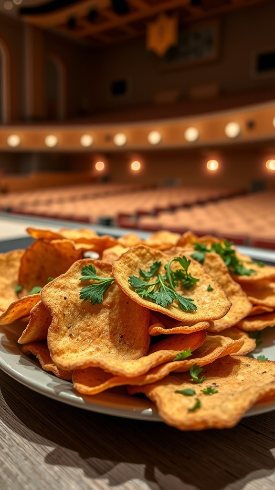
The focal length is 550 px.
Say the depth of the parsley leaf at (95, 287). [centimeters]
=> 27.9
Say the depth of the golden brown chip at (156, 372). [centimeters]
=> 24.1
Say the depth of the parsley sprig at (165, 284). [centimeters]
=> 29.1
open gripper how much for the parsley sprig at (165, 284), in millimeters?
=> 33
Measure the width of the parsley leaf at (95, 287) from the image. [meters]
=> 0.018
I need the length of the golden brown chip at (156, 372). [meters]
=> 0.077
